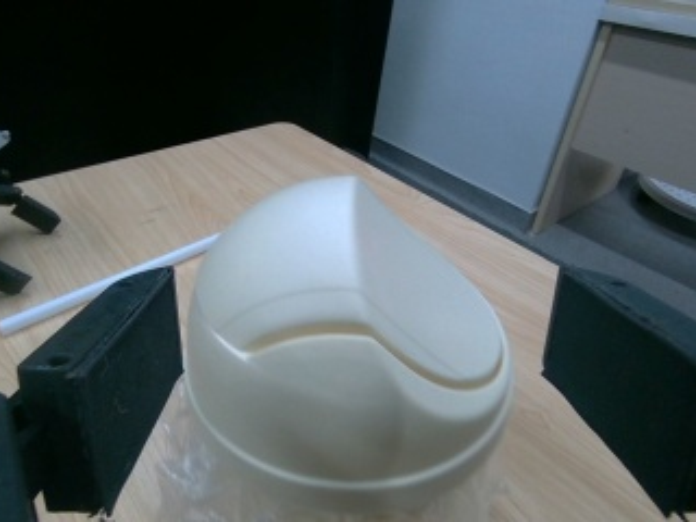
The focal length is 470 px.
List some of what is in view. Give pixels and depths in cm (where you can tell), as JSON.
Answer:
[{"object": "domed swing lid", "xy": [349, 336], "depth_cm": 13.6}, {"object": "white tube", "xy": [107, 286]}]

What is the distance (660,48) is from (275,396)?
56.35 inches

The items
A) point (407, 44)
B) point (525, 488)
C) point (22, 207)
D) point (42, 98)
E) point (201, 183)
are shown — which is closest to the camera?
point (525, 488)

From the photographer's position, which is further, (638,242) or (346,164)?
(638,242)

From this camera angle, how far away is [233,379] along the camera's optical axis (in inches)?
5.76

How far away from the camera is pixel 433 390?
0.15 metres

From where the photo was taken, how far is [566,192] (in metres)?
1.62

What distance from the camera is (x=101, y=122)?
1289mm

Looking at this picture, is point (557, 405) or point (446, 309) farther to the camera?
point (557, 405)

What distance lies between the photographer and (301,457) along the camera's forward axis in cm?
14.4

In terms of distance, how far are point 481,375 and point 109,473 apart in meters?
0.13

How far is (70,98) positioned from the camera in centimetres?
120.3

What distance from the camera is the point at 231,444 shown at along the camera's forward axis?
155 millimetres

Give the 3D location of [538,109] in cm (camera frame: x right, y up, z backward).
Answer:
(57.9, 46.2, -147.0)

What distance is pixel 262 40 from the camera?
151.8cm

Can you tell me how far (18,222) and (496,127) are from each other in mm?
1456

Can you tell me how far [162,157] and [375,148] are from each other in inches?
59.48

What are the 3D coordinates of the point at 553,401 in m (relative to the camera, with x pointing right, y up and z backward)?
(0.148, -0.101, -0.348)
